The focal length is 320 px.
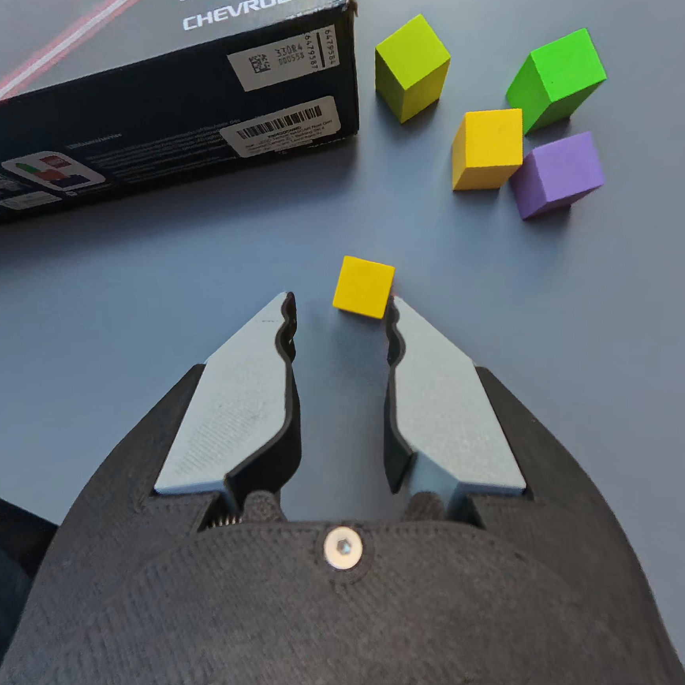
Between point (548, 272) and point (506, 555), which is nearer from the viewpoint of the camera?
point (506, 555)

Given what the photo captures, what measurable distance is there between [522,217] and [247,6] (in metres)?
0.147

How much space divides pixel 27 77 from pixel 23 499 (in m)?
0.224

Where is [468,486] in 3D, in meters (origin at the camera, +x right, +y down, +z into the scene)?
(0.025, 0.028, 0.064)

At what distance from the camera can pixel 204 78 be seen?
0.371 feet

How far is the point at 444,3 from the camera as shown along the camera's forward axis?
16.2 cm

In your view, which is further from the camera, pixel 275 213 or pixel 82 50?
pixel 275 213

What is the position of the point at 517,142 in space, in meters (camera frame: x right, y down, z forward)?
(0.079, -0.091, 0.139)

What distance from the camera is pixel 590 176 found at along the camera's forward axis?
137 mm

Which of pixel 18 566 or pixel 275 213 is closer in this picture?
pixel 275 213

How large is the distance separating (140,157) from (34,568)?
0.358 metres

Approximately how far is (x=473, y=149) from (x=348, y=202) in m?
0.065

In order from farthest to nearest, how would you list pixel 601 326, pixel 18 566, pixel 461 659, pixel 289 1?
pixel 18 566
pixel 601 326
pixel 289 1
pixel 461 659

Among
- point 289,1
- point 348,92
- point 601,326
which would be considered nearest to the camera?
point 289,1

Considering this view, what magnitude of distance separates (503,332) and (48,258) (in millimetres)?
266

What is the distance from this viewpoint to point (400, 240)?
0.171m

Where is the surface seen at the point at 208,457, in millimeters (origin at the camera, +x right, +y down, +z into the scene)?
(-28, 24, 68)

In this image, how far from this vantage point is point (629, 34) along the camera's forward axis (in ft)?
0.507

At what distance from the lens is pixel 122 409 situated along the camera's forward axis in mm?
189

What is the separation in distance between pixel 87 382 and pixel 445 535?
0.217 metres

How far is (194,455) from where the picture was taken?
2.72 inches

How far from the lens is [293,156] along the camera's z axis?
0.569 ft

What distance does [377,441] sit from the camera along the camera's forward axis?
17.7 cm
